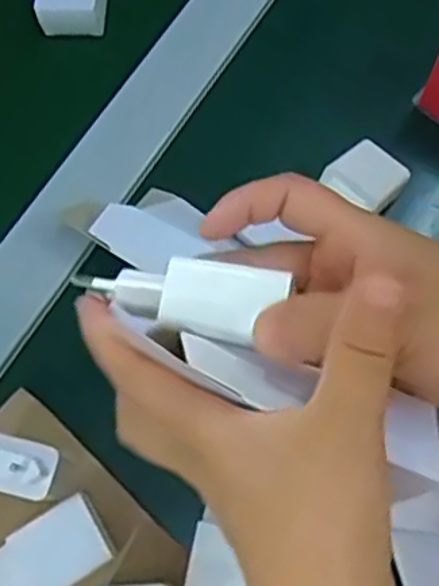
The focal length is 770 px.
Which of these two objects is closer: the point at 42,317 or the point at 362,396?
the point at 362,396

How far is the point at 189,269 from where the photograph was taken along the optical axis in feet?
0.894

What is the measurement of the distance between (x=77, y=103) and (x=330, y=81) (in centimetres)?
38.3

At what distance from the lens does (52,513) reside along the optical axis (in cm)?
42.9

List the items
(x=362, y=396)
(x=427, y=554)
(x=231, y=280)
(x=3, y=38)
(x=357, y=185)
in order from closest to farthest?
(x=362, y=396), (x=231, y=280), (x=427, y=554), (x=357, y=185), (x=3, y=38)

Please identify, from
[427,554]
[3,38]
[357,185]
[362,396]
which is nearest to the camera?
[362,396]

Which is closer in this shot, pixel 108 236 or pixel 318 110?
pixel 108 236

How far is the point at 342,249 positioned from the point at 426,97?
0.831ft

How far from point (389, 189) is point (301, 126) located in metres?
0.116

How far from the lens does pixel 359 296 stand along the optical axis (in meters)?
0.232

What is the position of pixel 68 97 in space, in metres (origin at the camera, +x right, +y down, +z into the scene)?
(-0.169, -0.217, 0.853)

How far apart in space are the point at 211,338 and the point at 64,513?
0.204 metres

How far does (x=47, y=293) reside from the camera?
47.7 centimetres

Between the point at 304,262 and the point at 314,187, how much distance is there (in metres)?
0.030

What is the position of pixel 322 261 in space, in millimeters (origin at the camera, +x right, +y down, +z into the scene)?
(39, -12, 290)

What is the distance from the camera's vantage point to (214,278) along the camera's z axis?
270 millimetres

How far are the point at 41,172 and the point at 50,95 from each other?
0.087 meters

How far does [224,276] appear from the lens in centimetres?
27.0

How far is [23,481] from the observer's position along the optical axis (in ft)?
1.315

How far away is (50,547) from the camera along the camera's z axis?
0.424 metres

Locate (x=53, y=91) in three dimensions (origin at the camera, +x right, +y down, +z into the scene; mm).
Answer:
(-184, -224, 849)

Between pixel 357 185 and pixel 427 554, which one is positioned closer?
pixel 427 554

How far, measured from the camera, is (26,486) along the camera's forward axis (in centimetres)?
40.4
